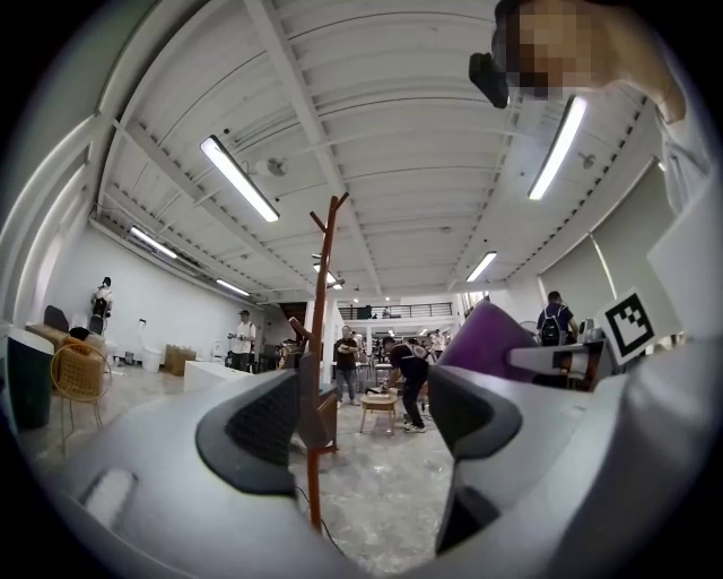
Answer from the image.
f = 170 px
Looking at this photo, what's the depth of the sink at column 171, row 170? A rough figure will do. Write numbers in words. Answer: Can't see any sink.
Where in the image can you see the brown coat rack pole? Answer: column 319, row 329
